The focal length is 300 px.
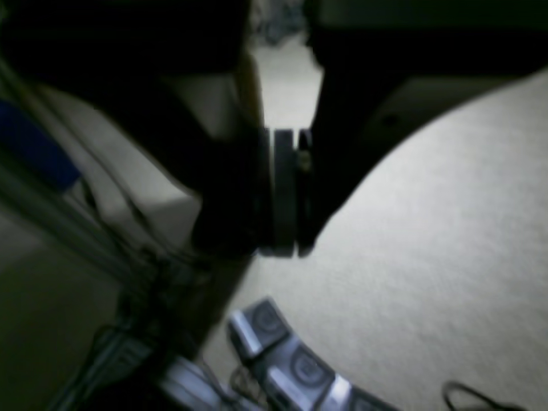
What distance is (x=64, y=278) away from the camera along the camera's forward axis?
84.0 centimetres

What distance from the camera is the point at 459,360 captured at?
0.57m

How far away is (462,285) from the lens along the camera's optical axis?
0.65m

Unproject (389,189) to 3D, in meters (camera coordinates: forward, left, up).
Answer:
(0.842, -0.319, 0.045)

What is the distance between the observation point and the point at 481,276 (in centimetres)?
65.6

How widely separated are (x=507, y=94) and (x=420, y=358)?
0.91m

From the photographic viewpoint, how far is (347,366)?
0.60 metres

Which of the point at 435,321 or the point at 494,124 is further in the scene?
the point at 494,124

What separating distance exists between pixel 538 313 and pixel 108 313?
932 millimetres

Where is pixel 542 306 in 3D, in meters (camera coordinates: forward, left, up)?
(0.600, -0.527, -0.198)

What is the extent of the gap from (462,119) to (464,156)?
0.567 feet

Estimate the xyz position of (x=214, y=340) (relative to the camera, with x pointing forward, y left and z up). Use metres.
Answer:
(0.668, 0.129, -0.294)

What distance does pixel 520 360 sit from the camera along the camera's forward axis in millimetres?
553

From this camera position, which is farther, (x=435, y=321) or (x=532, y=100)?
(x=532, y=100)

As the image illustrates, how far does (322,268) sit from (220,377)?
316mm

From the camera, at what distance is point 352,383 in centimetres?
57.9

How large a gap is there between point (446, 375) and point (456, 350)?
0.05 metres

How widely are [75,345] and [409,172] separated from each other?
953 mm

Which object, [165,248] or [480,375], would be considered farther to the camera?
[165,248]

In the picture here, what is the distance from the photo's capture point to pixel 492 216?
738 millimetres

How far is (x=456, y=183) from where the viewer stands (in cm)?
81.7
